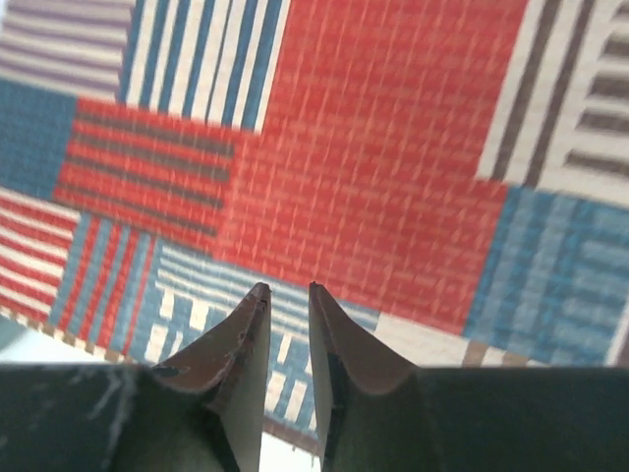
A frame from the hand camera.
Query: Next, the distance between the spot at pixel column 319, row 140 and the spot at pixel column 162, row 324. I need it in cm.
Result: I'd say 20.6 cm.
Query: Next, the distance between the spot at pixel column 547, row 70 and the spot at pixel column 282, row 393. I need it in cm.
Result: I'd say 28.9 cm.
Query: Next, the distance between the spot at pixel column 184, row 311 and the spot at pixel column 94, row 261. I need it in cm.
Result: I'd say 10.0 cm.
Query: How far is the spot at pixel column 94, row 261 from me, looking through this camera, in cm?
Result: It's roughly 37.5 cm from the lens.
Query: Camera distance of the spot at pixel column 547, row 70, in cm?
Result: About 26.8 cm.
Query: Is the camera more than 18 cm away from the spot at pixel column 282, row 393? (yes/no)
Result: Yes
